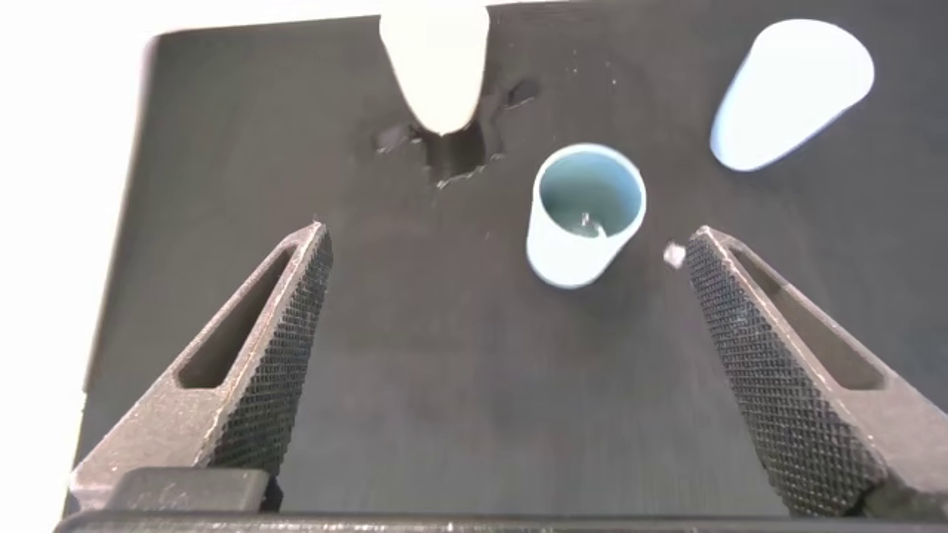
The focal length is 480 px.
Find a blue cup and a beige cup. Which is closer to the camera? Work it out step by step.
Blue cup: at (790, 91), depth ≈ 32.4 cm
Beige cup: at (434, 59), depth ≈ 36.9 cm
Compare the depths: 32.4 < 36.9
Closer: blue cup
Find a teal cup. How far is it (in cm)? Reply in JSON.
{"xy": [587, 212], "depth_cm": 39.6}
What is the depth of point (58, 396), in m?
0.360
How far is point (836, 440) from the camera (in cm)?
6.9
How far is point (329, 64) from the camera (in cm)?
48.5
